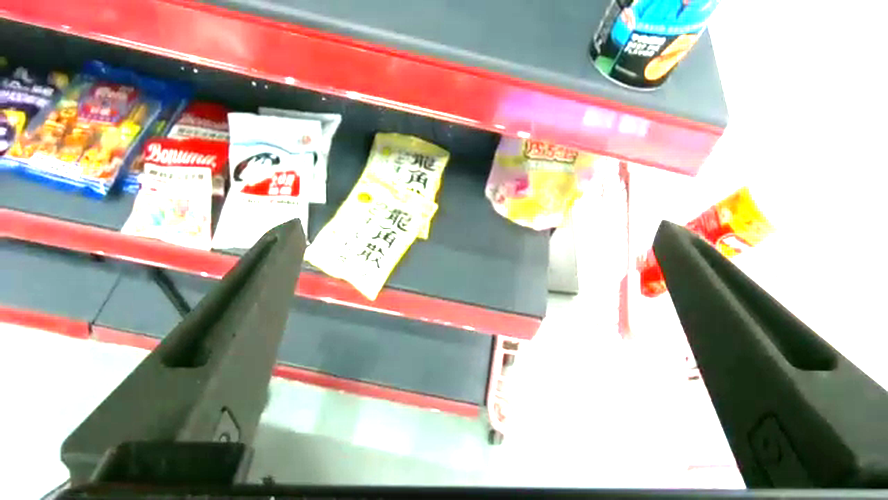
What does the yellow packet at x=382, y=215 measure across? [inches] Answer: 4.7 inches
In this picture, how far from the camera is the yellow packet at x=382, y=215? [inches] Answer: 27.7 inches
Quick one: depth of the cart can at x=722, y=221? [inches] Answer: 19.5 inches
